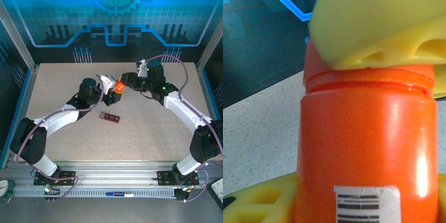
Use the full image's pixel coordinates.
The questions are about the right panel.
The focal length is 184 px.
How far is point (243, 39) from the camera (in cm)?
39.9
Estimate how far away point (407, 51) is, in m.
0.043
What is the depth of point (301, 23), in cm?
49.8
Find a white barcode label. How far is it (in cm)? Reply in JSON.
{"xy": [366, 204], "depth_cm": 4.9}
